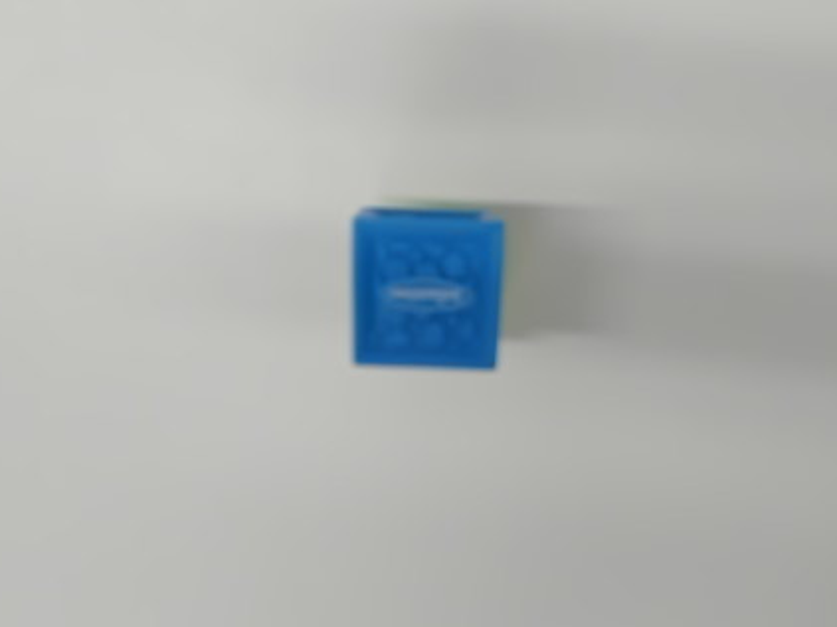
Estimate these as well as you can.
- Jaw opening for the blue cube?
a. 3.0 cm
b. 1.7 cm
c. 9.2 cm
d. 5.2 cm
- d
